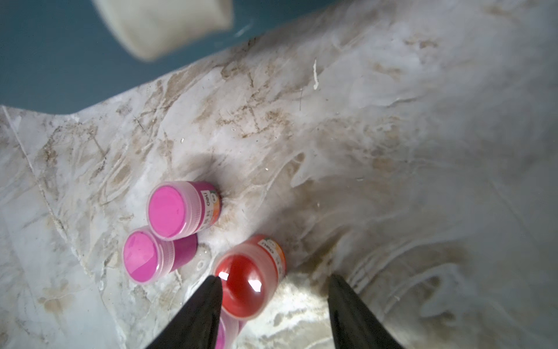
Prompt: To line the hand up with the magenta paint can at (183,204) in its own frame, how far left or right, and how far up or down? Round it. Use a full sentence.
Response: In the tool frame, pointing the fingers straight at the magenta paint can at (183,204) calls for a shift of 5 centimetres left and 2 centimetres up.

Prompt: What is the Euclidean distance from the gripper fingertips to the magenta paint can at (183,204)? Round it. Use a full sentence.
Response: The distance from the fingertips to the magenta paint can at (183,204) is 7 centimetres.

